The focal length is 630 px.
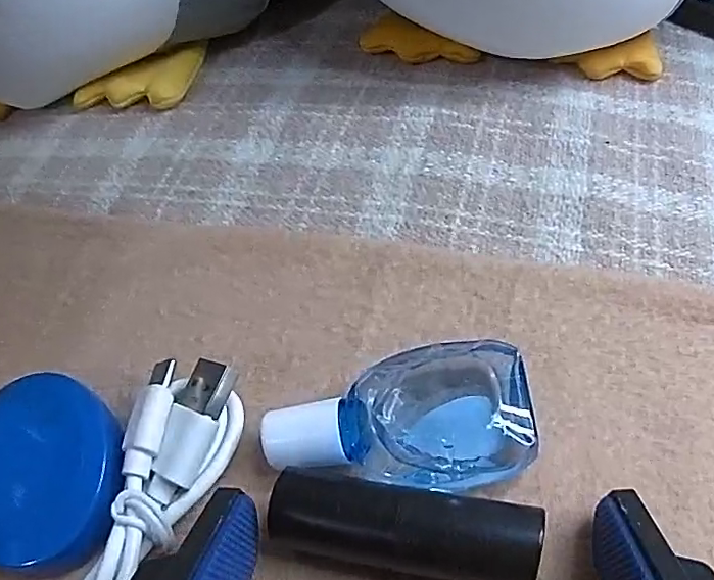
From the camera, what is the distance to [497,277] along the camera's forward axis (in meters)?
0.153

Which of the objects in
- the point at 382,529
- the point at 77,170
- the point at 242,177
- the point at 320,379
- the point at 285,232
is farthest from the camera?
the point at 77,170

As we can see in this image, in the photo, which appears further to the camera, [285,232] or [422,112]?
[422,112]

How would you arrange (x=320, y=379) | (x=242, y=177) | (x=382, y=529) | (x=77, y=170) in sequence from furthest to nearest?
(x=77, y=170)
(x=242, y=177)
(x=320, y=379)
(x=382, y=529)

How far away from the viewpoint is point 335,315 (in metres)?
0.154

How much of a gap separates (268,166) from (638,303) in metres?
0.116

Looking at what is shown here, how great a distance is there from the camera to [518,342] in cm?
14.2

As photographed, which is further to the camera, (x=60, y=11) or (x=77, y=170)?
(x=77, y=170)

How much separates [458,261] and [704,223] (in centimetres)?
7.1

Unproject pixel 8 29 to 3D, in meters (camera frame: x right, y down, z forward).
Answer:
(-0.129, -0.096, 0.191)

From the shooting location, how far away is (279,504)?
11.5 cm

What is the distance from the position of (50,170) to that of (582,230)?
187mm

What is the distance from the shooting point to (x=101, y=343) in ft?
0.531

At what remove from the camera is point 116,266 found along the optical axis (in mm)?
177

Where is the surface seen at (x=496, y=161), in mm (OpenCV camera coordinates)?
(40, -38, 178)

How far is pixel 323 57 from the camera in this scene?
224 millimetres

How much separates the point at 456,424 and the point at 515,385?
1.4cm

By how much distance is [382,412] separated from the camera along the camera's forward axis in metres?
0.125

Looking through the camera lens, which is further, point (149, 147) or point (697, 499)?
point (149, 147)

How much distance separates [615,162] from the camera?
17.2 cm

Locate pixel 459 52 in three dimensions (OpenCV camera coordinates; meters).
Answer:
(0.034, -0.082, 0.205)

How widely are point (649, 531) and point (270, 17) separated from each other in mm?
238

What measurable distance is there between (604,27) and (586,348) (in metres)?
0.106
